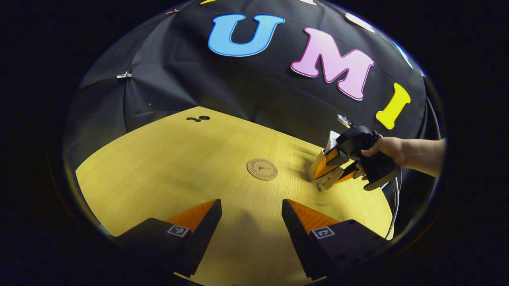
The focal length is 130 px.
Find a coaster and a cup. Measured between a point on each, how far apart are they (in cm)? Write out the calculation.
Coaster: pixel (261, 169), depth ≈ 33.0 cm
Cup: pixel (313, 168), depth ≈ 34.1 cm
Offset across the image ≈ 15.5 cm
Depth offset = 34.1 - 33.0 = 1.1 cm
Distance = √(offset across the image² + depth offset²) = √(15.5² + 1.1²) = 15.5 cm
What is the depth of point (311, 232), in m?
0.068
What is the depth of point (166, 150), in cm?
28.7
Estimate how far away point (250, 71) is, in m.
0.445
